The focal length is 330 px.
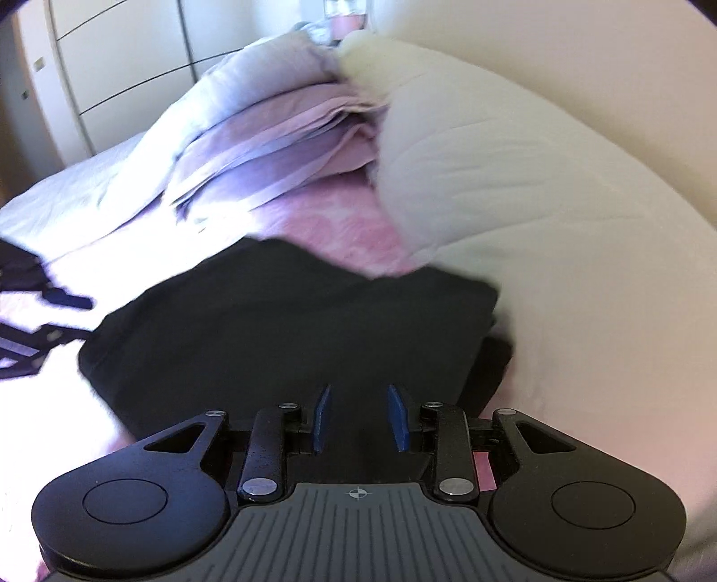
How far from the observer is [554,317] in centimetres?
22.7

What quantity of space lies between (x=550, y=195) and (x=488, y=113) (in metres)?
0.15

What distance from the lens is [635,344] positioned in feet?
0.53

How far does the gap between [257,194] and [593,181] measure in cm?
60.9

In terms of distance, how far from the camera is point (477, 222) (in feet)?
1.05

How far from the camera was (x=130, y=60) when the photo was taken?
1.08 metres

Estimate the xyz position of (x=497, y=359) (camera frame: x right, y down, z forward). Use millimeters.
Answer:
(117, 42, 256)

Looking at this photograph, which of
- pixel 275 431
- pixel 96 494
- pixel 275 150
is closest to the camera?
pixel 96 494

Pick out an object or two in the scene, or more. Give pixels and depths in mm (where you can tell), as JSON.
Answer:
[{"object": "garment", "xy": [269, 323], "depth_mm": 267}, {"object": "white wardrobe", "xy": [112, 67]}]

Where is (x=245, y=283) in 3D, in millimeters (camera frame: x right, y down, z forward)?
(-104, -24, 313)

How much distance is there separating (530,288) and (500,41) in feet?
1.46

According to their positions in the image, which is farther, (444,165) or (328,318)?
(444,165)

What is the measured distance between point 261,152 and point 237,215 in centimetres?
14.2

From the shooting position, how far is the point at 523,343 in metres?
0.26

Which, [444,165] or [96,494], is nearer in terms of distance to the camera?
[96,494]

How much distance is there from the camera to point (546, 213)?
240mm

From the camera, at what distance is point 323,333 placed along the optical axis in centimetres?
25.1

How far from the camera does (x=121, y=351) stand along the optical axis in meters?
0.25
